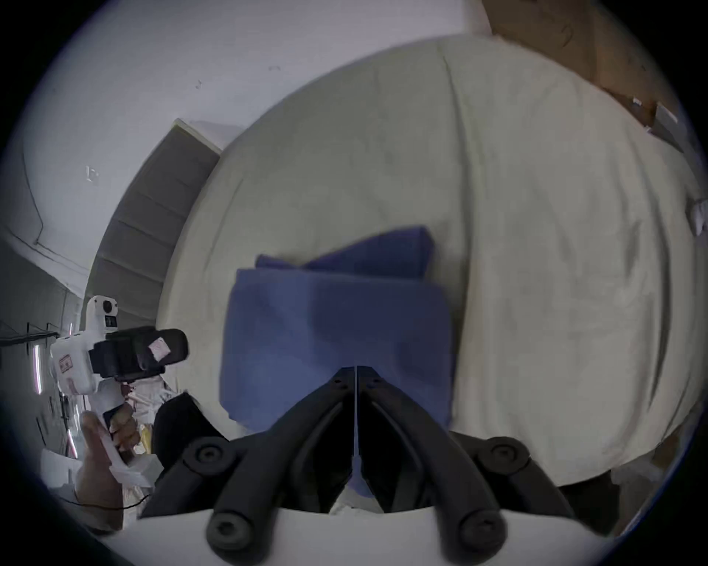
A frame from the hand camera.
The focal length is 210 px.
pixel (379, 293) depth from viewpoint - 0.154 m
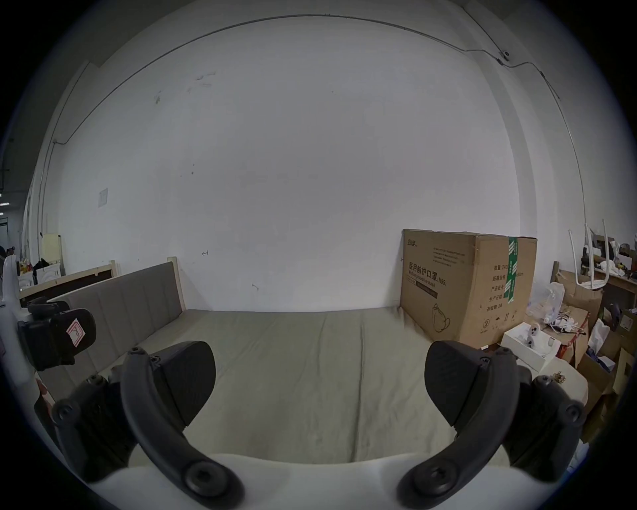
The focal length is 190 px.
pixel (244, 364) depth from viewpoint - 0.625 m
